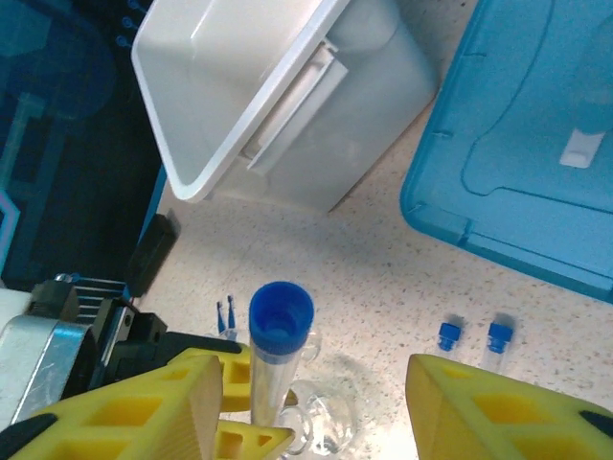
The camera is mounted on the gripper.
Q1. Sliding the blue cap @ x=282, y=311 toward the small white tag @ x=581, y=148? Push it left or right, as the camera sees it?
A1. right

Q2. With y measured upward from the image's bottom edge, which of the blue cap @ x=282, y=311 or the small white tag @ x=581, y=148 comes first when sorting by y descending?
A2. the small white tag

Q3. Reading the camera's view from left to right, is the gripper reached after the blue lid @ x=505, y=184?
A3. no

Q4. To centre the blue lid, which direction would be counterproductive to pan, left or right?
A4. left

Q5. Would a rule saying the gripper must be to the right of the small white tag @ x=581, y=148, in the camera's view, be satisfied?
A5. no

